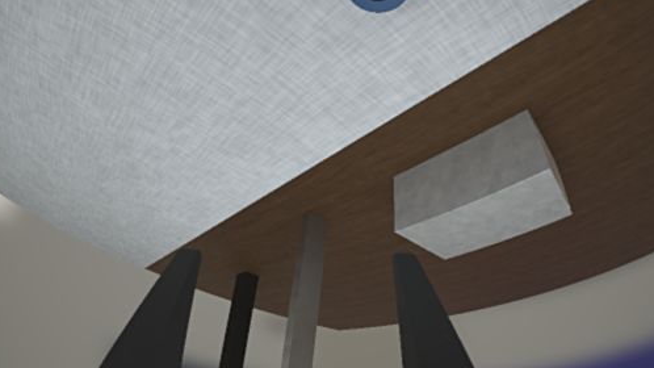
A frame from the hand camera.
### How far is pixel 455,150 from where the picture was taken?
~1.39 m.

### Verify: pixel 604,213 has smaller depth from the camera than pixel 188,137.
No.

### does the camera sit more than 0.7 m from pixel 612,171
Yes.

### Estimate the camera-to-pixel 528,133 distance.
~1.12 m.

